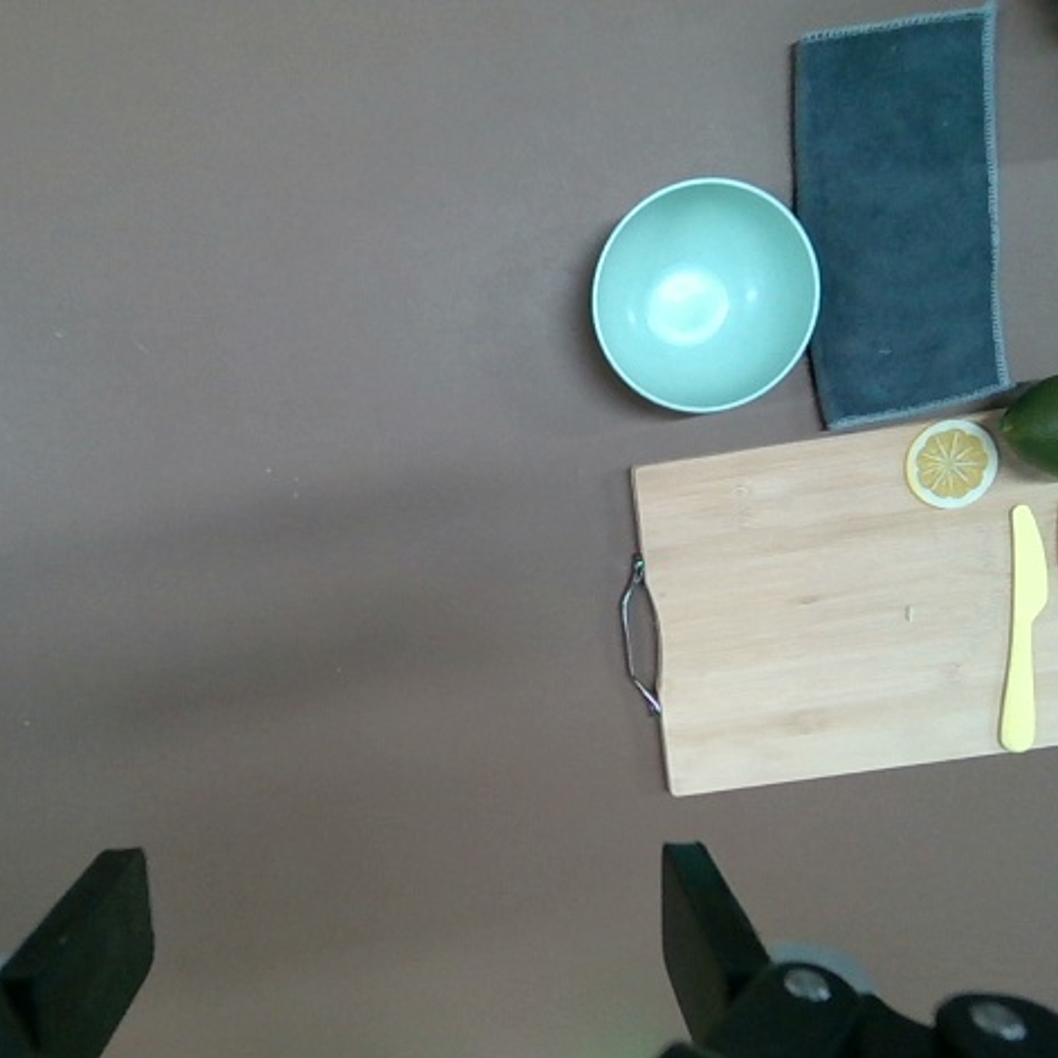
Could you estimate how far the lemon slice is from the camera?
562 mm

Could you estimate how far the wooden cutting board is from the camera?
587 mm

From this photo, how wide is the lemon slice?
60 mm

How much is the distance from the wooden cutting board at (823,618) to the lemon slice at (951,463)?
129 mm

